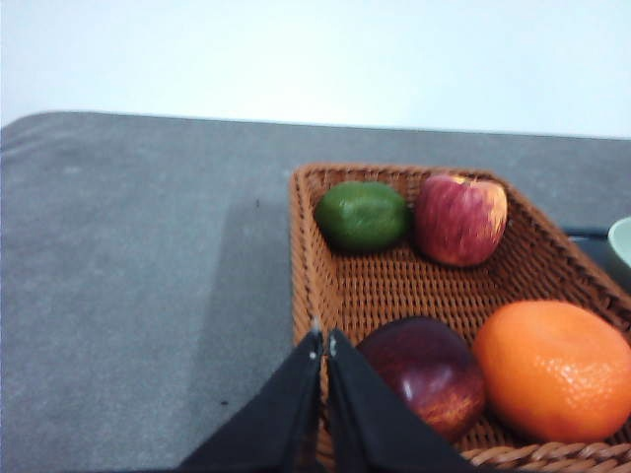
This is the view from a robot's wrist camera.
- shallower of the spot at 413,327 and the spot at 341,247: spot at 413,327
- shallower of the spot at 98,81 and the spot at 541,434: spot at 541,434
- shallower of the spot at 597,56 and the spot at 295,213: spot at 295,213
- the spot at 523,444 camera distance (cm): 23.1
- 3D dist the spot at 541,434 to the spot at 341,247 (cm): 19.3
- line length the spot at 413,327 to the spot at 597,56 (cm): 70.7
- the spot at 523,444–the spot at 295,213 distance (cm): 19.8
